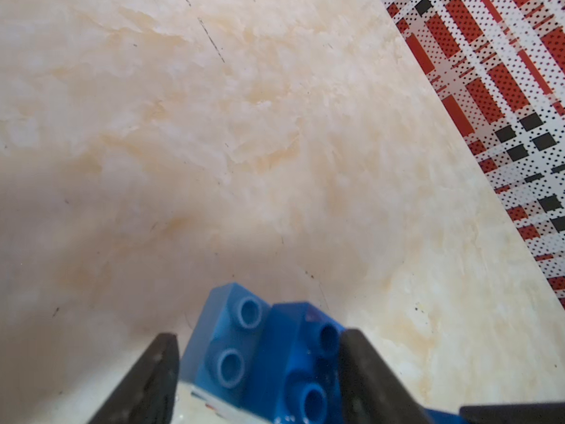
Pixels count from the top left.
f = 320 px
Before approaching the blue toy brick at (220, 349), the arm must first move 1.2 centimetres to the left and 0.9 centimetres down.
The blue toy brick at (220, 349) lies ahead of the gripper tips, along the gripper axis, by 0.6 centimetres.
